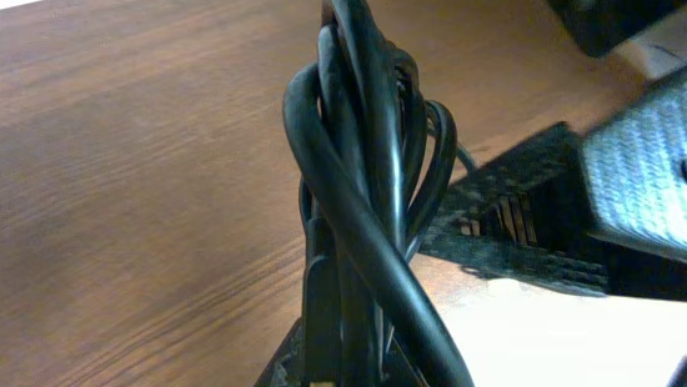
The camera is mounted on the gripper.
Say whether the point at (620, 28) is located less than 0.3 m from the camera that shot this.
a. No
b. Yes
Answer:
b
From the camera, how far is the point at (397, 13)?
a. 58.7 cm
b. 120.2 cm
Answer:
a
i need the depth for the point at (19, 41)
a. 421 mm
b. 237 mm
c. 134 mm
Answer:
a
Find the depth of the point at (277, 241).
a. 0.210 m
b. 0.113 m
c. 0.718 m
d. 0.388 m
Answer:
d
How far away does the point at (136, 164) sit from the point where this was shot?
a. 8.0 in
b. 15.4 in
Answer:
b
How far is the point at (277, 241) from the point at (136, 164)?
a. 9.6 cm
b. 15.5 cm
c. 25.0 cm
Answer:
b
